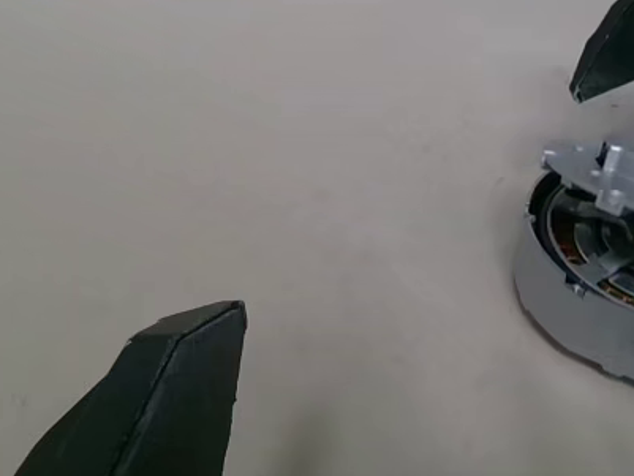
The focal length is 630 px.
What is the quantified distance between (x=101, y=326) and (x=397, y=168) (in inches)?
4.80

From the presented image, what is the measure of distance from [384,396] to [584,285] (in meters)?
0.061

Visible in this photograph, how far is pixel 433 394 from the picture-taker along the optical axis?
0.164 meters

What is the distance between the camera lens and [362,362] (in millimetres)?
172

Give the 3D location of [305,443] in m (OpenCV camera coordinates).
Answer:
(-0.003, 0.050, 0.152)

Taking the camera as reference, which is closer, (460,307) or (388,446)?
(388,446)

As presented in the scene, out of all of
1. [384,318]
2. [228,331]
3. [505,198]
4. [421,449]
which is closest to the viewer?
[228,331]

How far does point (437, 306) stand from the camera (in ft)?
0.620

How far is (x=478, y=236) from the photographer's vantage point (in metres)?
0.213

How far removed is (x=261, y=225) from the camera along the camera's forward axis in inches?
8.48

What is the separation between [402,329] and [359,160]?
88 mm

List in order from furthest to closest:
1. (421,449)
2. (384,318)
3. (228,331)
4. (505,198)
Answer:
(505,198) → (384,318) → (421,449) → (228,331)

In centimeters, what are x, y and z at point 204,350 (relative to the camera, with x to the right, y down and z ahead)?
(-1.5, 1.5, 8.5)

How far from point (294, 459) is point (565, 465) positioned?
0.217 feet

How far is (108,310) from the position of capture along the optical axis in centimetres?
18.6

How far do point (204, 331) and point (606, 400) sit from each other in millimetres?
126

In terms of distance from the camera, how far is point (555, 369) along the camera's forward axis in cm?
17.1

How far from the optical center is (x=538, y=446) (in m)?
0.152

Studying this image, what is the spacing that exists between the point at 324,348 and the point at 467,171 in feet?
0.346

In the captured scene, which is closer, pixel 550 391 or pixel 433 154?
pixel 550 391

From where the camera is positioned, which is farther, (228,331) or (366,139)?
(366,139)

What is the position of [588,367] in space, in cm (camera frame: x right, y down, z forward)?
(7.8, 3.7, 17.1)

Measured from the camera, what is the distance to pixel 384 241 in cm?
21.1
